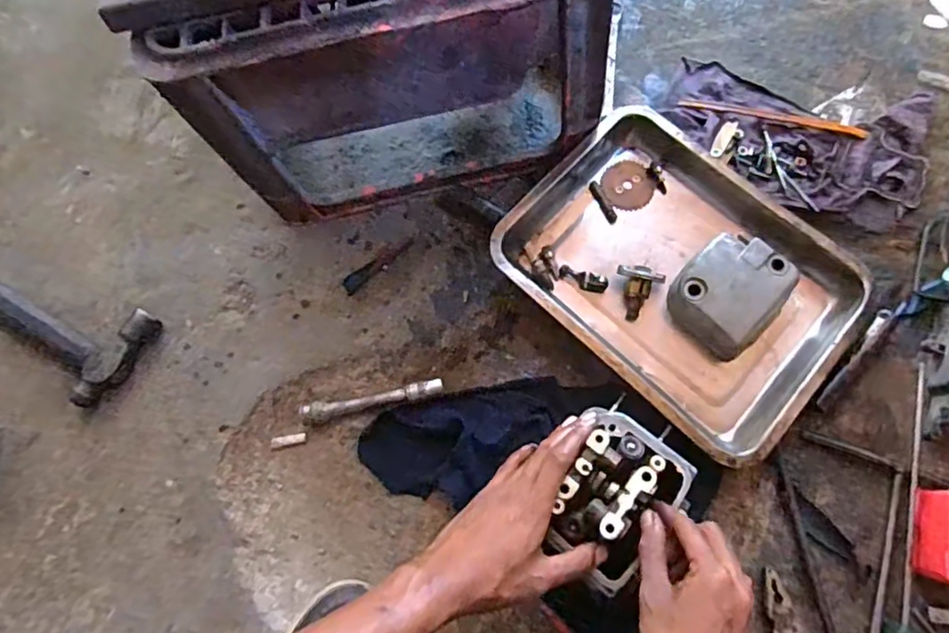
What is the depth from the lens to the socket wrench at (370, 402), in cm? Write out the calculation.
Edges: (300, 416), (444, 388)
Real span across the line of sight ≈ 15.4 cm
Span in pixels = √((444 - 300)² + (416 - 388)²) = 147 px
Focal length ≈ 580 px
Distance = focal length × real span / span in pixels = 580 × 15.4 / 147 = 60.8 cm
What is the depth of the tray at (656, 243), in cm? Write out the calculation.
Edges: (560, 162), (818, 390)
Real span across the line of sight ≈ 37.6 cm
Span in pixels = √((818 - 560)² + (390 - 162)²) = 344 px
Distance = focal length × real span / span in pixels = 580 × 37.6 / 344 = 63.4 cm
